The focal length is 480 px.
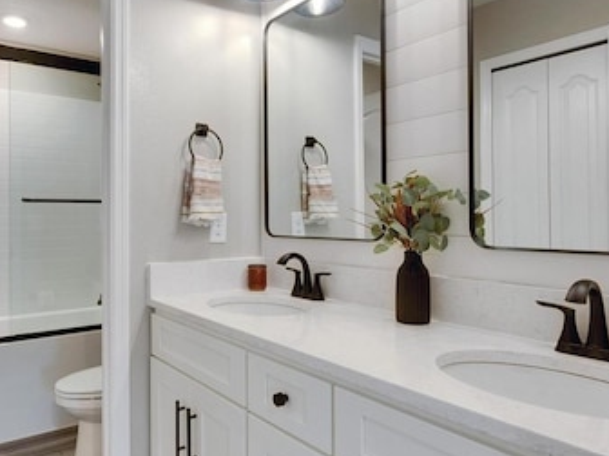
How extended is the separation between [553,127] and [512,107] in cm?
12

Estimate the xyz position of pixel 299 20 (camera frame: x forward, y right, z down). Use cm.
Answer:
(198, -3, -86)

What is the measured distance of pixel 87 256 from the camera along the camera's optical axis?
328 centimetres

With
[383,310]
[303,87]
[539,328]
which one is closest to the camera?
[539,328]

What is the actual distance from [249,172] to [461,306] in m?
1.04

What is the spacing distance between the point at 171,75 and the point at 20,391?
1949 millimetres

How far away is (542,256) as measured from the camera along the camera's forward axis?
4.38 ft

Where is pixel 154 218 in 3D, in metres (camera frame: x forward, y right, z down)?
(1.79, -0.59, -0.04)

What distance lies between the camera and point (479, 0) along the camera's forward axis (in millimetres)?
1428

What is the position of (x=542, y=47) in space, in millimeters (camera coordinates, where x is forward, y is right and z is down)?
(1326, 592, -463)

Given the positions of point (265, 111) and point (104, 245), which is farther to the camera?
point (265, 111)

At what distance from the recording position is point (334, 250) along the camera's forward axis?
1858mm

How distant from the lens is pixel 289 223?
2029 millimetres

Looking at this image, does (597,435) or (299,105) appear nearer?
(597,435)

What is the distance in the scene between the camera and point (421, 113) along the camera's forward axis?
1572mm

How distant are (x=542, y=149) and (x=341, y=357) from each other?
0.75 meters

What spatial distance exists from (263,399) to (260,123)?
4.09 ft

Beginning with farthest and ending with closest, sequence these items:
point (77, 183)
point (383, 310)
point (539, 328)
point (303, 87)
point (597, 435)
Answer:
point (77, 183), point (303, 87), point (383, 310), point (539, 328), point (597, 435)

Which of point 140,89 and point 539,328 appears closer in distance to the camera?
point 539,328

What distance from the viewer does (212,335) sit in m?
1.45

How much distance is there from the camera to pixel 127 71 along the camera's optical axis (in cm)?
168

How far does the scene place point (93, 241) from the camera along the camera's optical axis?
329 cm

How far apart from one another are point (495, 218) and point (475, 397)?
0.65 meters
